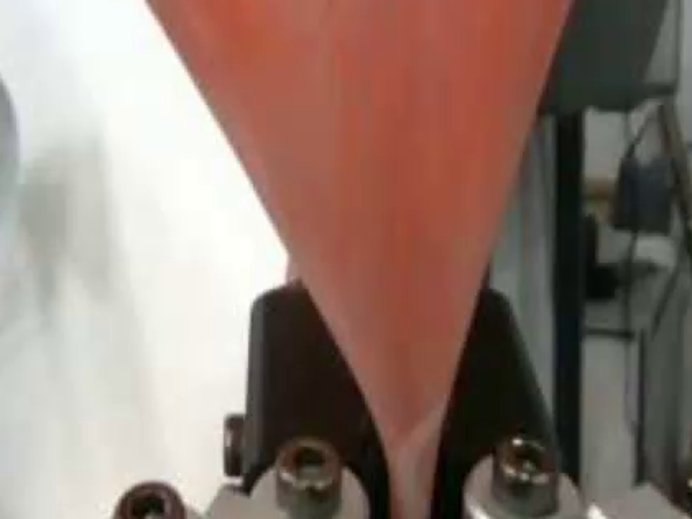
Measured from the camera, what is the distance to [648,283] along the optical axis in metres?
2.050

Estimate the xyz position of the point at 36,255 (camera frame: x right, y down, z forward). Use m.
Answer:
(-0.359, -0.003, 0.904)

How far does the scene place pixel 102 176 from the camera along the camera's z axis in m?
0.847

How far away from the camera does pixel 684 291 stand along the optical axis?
2.569 metres

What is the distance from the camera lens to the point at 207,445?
32.11 inches

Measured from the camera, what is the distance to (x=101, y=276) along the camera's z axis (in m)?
0.864

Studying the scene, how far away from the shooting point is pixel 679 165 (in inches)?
94.99

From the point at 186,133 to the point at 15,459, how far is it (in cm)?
40.9

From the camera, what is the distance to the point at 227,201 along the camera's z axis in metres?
0.778

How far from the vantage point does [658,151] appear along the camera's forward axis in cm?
246.1

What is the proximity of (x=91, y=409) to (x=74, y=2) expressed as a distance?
0.338 metres

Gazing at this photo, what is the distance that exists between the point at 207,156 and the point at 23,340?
32.5cm

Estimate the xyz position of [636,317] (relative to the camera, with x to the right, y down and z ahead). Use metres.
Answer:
(0.647, 0.099, 1.841)

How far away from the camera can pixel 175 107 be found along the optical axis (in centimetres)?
79.4

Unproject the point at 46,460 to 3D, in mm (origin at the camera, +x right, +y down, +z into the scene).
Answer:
(-359, 181, 932)

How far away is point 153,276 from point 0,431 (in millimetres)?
302
